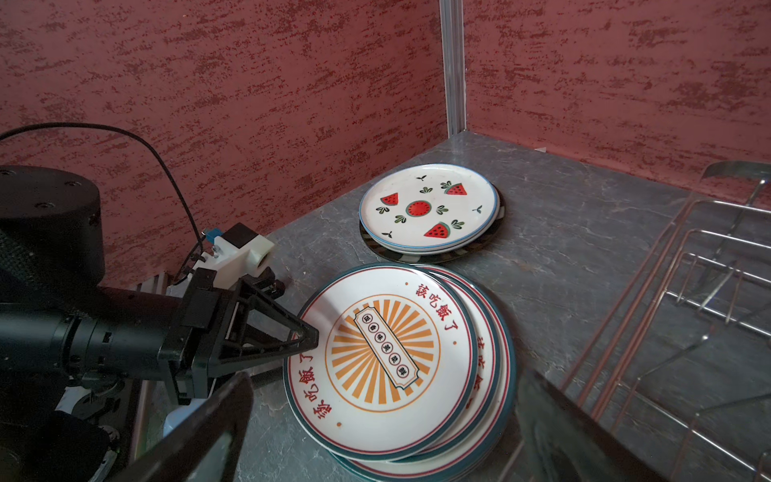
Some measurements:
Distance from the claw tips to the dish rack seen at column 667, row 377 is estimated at 28.2 centimeters.
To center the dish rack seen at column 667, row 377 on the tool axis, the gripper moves 24.2 centimeters to the right and 11.4 centimeters down.
